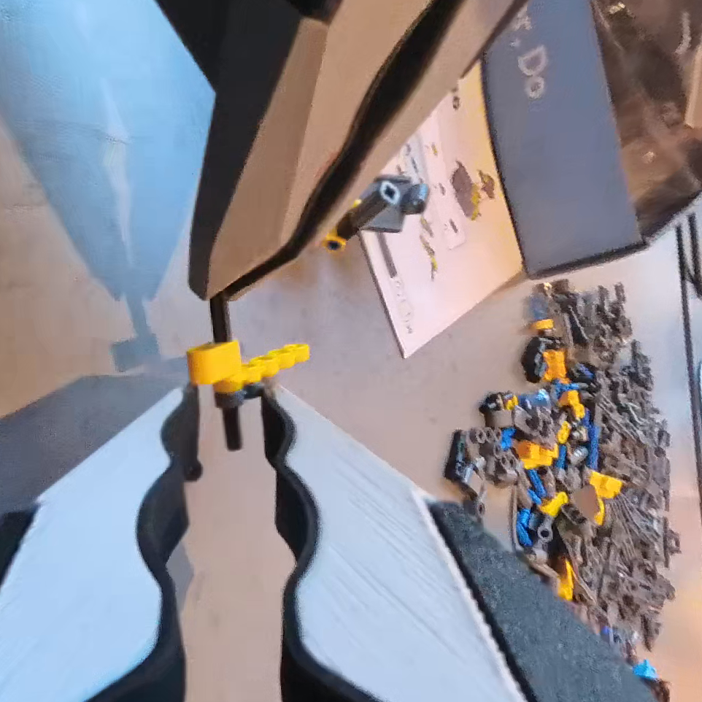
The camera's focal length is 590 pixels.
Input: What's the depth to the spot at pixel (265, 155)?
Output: about 106 mm
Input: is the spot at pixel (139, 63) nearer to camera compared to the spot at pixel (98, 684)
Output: no
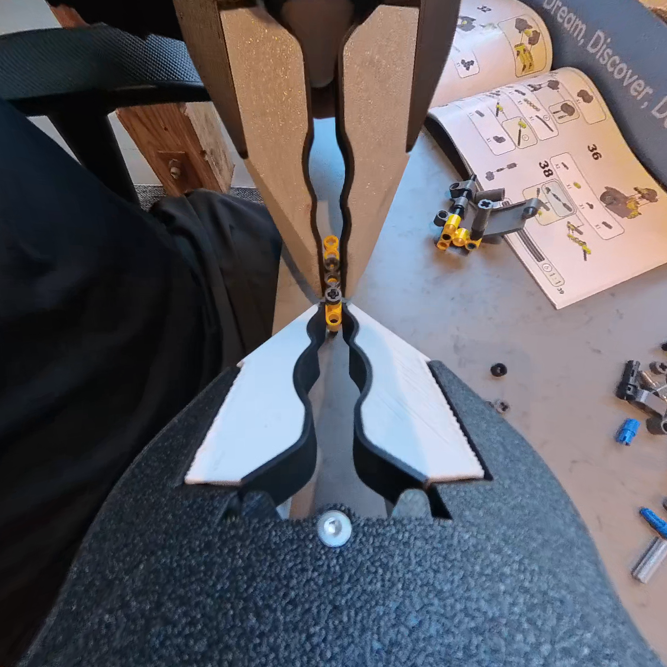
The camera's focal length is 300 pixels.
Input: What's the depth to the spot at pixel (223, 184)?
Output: about 1005 mm
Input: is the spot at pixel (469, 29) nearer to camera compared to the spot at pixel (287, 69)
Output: no
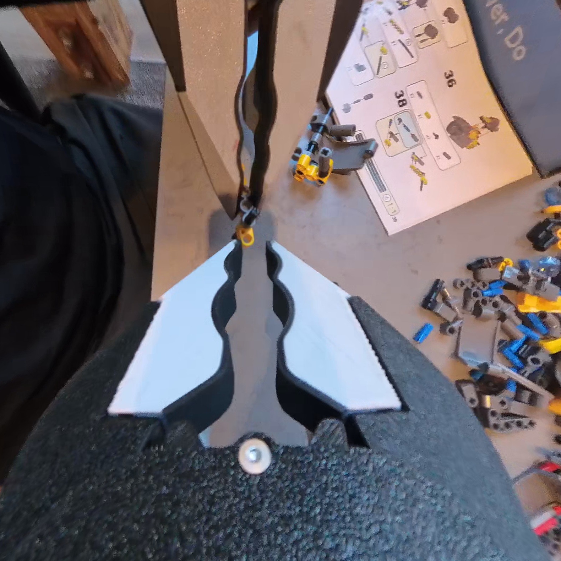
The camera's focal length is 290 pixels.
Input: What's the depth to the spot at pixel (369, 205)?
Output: about 222 mm
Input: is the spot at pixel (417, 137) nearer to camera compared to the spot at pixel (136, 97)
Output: yes
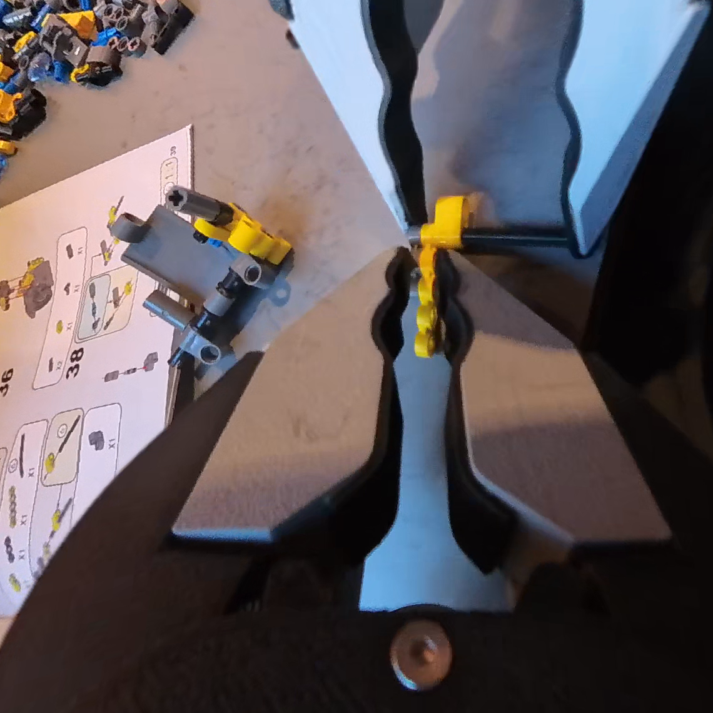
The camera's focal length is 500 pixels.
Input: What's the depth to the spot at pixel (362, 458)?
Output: about 77 mm
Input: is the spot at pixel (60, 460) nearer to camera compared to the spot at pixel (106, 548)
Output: no
